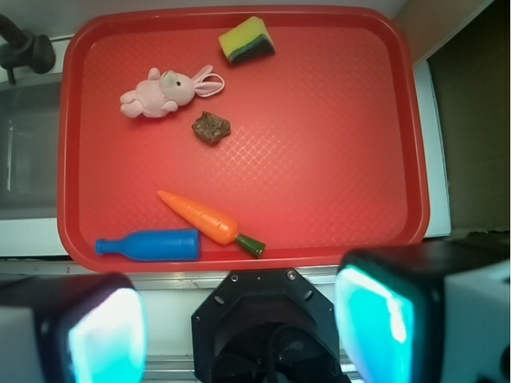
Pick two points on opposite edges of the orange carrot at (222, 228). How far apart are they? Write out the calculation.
Physical size ≈ 12.4 cm
Edges: (157, 193), (262, 250)
Size in the image = √((262 - 157)² + (250 - 193)²) = 119 px
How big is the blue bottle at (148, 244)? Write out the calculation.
Physical size ≈ 10.3 cm
Edges: (95, 246), (198, 244)
Size in the image = √((198 - 95)² + (246 - 244)²) = 103 px
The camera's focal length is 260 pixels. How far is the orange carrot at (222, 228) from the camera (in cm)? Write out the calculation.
Depth = focal length × physical size / size in the image = 260 × 12.4 / 119 = 27.1 cm
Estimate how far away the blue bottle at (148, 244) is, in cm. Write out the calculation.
Depth = focal length × physical size / size in the image = 260 × 10.3 / 103 = 26.0 cm
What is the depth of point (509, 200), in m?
0.235
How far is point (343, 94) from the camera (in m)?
0.303
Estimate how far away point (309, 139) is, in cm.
29.8
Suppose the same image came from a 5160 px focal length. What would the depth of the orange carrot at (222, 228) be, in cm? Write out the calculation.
Depth = focal length × physical size / size in the image = 5160 × 12.4 / 119 = 537.7 cm
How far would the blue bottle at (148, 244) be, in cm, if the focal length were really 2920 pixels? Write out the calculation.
Depth = focal length × physical size / size in the image = 2920 × 10.3 / 103 = 292.0 cm
